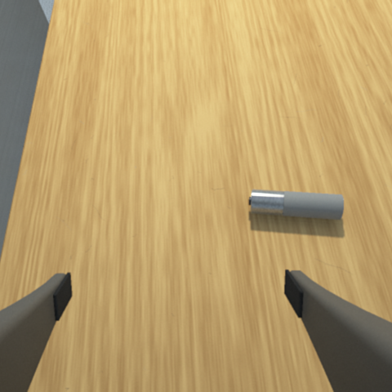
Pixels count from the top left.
What's the distance to the battery at (297,204) from the camera position?
Answer:
22.8cm
The surface at (117,113) further away than the surface at (220,357)? Write 1 for yes and 0 for no.
Answer:
1
Tell me the distance between the camera and the surface at (142,289).
Answer:
22.3cm
please estimate depth for the surface at (385,43)
Answer:
30.8cm
